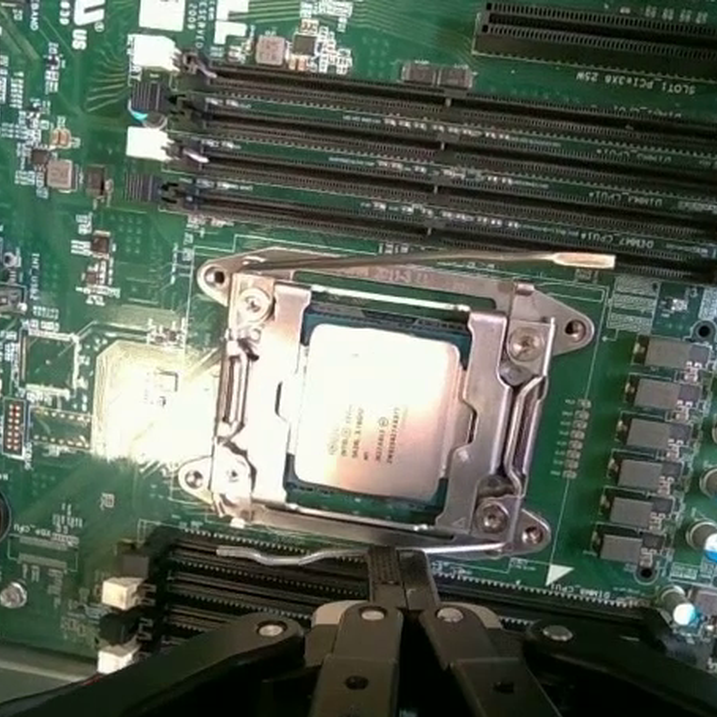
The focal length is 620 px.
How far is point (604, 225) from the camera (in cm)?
15.2
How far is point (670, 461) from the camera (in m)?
0.16
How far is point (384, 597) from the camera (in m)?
0.12
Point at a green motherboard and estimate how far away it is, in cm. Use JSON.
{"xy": [62, 390], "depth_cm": 17.5}
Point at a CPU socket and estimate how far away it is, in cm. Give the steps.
Pixel: (382, 387)
Edges: (220, 383), (537, 418)
Size in pixels = √((537 − 220)² + (418 − 383)²) = 319 px
Physical size ≈ 8.3 cm
Distance from the camera = focal length × physical size / size in pixels = 620 × 8.3 / 319 = 16.1 cm
